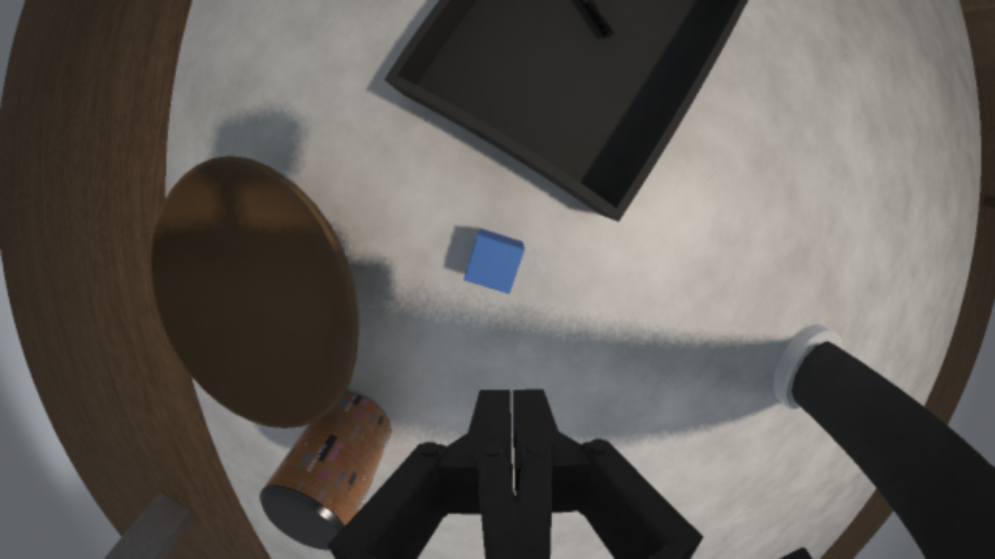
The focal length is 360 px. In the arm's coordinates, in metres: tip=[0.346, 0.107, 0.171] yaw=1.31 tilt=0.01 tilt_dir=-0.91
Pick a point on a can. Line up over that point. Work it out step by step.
Can: pixel (327, 472)
Where the gripper would land: (508, 288)
Error right in the image ≈ -0.116 m
Error up in the image ≈ -0.094 m
Image right, in the arm's axes = (cos(yaw), sin(yaw)) = (cos(1.31), sin(1.31)) = (0.258, 0.966)
Image up, in the arm's axes = (-sin(yaw), cos(yaw)) = (-0.966, 0.258)
Move = error right × image right + error up × image up = -0.116 × (0.258, 0.966) + (-0.094) × (-0.966, 0.258) = (0.061, -0.136) m
New position = tip + move = (0.346, 0.107) + (0.061, -0.136) = (0.407, -0.029) m
Length of the move = √(0.061² + (-0.136)²) = 0.149 m
Lined up before the move (within 0.02 m)? 0.149 ≥ 0.02, so no
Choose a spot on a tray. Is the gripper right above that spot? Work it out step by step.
Tray: pixel (568, 83)
Where the gripper would land: (508, 288)
Error right in the image ≈ 0.042 m
Error up in the image ≈ 0.141 m
Image right, in the arm's axes = (cos(yaw), sin(yaw)) = (cos(1.31), sin(1.31)) = (0.258, 0.966)
Image up, in the arm's axes = (-sin(yaw), cos(yaw)) = (-0.966, 0.258)
Move = error right × image right + error up × image up = 0.042 × (0.258, 0.966) + 0.141 × (-0.966, 0.258) = (-0.125, 0.077) m
New position = tip + move = (0.346, 0.107) + (-0.125, 0.077) = (0.221, 0.184) m
Length of the move = √((-0.125)² + 0.077²) = 0.147 m
Lined up (within 0.02 m)? 0.147 ≥ 0.02, so no
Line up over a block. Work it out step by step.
Block: pixel (495, 261)
Where the gripper would land: (508, 288)
Error right in the image ≈ -0.008 m
Error up in the image ≈ 0.026 m
Image right, in the arm's axes = (cos(yaw), sin(yaw)) = (cos(1.31), sin(1.31)) = (0.258, 0.966)
Image up, in the arm's axes = (-sin(yaw), cos(yaw)) = (-0.966, 0.258)
Move = error right × image right + error up × image up = -0.008 × (0.258, 0.966) + 0.026 × (-0.966, 0.258) = (-0.027, -0.001) m
New position = tip + move = (0.346, 0.107) + (-0.027, -0.001) = (0.319, 0.106) m
Length of the move = √((-0.027)² + (-0.001)²) = 0.027 m
Lined up before the move (within 0.02 m)? 0.027 ≥ 0.02, so no
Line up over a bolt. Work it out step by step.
Bolt: pixel (597, 17)
Where the gripper would land: (508, 288)
Error right in the image ≈ 0.063 m
Error up in the image ≈ 0.188 m
Image right, in the arm's axes = (cos(yaw), sin(yaw)) = (cos(1.31), sin(1.31)) = (0.258, 0.966)
Image up, in the arm's axes = (-sin(yaw), cos(yaw)) = (-0.966, 0.258)
Move = error right × image right + error up × image up = 0.063 × (0.258, 0.966) + 0.188 × (-0.966, 0.258) = (-0.165, 0.109) m
New position = tip + move = (0.346, 0.107) + (-0.165, 0.109) = (0.181, 0.216) m
Length of the move = √((-0.165)² + 0.109²) = 0.198 m
Lined up before the move (within 0.02 m)? 0.198 ≥ 0.02, so no
